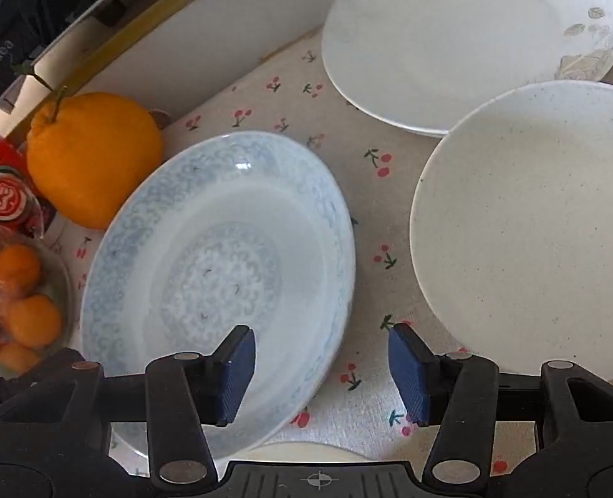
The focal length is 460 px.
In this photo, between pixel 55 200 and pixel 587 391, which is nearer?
pixel 587 391

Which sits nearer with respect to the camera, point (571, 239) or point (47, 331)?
point (571, 239)

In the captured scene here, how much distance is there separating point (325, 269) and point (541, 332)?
104mm

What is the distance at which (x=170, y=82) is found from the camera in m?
0.324

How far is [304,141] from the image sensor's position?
26.1cm

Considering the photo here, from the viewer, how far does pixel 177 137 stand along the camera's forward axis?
0.324 metres

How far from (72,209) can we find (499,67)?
275mm

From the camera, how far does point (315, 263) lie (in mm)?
228

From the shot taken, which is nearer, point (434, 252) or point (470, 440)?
point (470, 440)

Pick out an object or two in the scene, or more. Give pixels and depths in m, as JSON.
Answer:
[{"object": "blue-patterned plate", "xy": [220, 268], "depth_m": 0.256}, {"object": "white plate", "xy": [469, 24], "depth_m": 0.239}]

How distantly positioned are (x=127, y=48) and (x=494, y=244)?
0.274 metres

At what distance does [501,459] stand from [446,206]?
3.94 inches

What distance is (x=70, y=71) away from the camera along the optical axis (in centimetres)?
30.4

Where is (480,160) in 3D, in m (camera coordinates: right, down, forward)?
(0.068, -0.034, 0.170)

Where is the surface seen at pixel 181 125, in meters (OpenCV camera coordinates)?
(-0.092, -0.090, 0.326)

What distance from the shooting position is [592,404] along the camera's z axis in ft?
0.233

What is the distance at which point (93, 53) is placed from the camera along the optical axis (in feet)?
0.963

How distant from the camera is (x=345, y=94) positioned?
22.7cm
